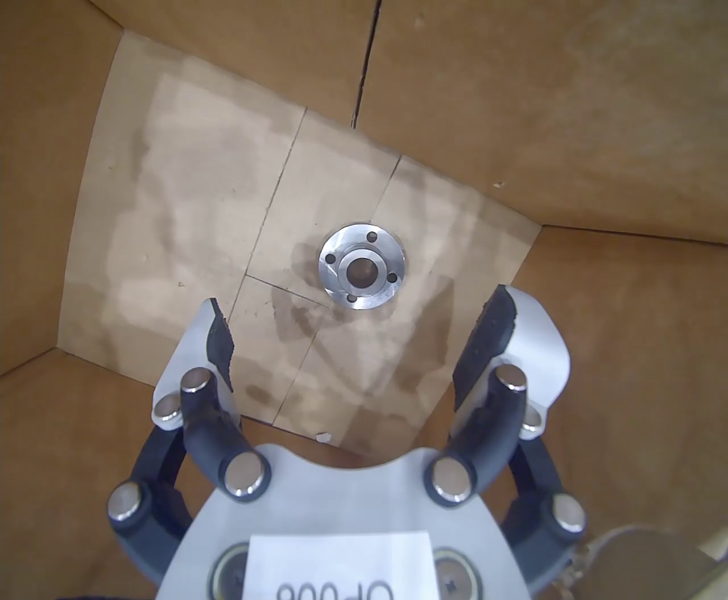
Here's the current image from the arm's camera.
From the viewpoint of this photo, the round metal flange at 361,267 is 168 mm away.
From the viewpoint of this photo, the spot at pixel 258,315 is 184 mm away.
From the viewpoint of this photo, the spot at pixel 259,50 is 109 mm away.
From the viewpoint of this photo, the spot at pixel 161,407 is 74 mm away.
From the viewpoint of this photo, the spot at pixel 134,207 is 161 mm away.
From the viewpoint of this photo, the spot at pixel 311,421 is 210 mm away.
